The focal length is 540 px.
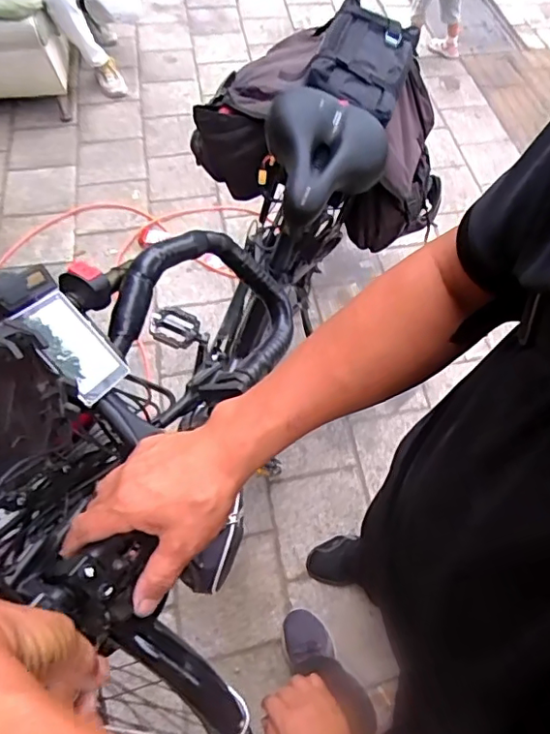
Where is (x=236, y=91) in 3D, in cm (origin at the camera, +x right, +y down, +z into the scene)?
(-7.2, -54.5, 107.7)

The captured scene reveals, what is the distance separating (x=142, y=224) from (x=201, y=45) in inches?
40.34

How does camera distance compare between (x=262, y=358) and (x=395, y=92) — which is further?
(x=395, y=92)

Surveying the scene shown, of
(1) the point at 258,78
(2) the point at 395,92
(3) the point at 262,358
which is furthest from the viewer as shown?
(1) the point at 258,78

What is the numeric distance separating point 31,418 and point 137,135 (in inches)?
76.12

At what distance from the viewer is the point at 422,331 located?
40.6 centimetres

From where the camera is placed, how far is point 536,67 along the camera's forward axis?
221.2 centimetres

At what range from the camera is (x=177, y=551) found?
17.53 inches

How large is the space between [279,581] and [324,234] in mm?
828

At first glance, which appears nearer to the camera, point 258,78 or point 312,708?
point 312,708

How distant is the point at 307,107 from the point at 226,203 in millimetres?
1149

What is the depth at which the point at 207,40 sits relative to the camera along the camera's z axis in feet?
7.848

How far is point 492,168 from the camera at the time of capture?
2.052 metres

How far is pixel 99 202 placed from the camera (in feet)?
6.450

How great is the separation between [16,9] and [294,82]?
4.453ft

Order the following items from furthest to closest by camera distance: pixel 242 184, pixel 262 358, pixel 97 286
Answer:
pixel 242 184 → pixel 262 358 → pixel 97 286

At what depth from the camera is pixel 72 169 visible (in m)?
2.042

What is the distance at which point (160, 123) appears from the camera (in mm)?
2113

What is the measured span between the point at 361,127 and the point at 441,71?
5.687 ft

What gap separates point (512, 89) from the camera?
2.162 meters

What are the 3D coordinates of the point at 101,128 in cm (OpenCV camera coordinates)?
(-63.9, -89.5, 210.7)

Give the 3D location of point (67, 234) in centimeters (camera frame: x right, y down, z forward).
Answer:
(-66.7, -43.5, 186.4)

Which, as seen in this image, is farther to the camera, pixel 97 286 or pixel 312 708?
pixel 312 708
